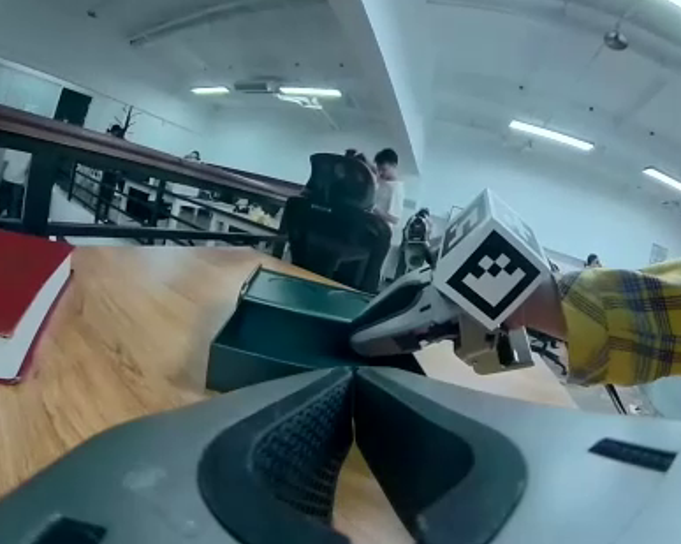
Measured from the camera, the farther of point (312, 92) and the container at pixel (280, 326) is point (312, 92).
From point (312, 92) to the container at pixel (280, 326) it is 4509 mm.
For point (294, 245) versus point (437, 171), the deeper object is point (437, 171).
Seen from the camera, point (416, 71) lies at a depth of 2270 mm.
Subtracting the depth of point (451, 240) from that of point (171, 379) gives 32 mm.
